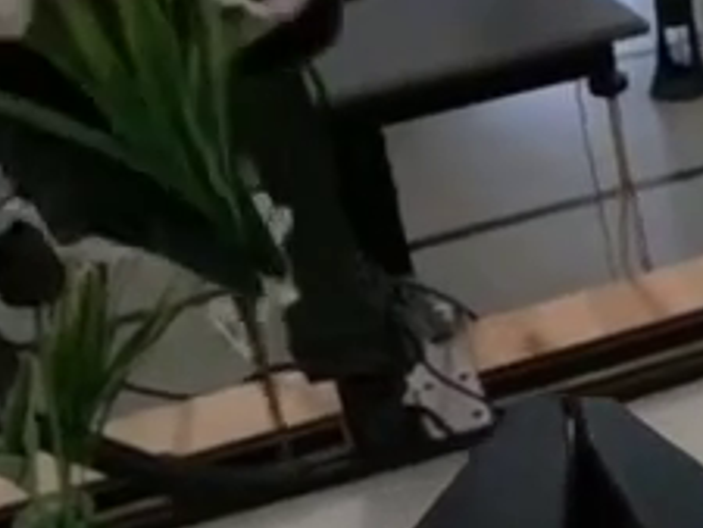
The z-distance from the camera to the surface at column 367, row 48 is 1.379 metres.
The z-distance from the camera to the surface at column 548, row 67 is 1.221 metres.
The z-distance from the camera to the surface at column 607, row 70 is 1.261 metres.
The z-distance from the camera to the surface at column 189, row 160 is 0.305 metres.
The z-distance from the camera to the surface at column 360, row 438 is 0.802 metres.
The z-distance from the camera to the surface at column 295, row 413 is 0.882 metres.
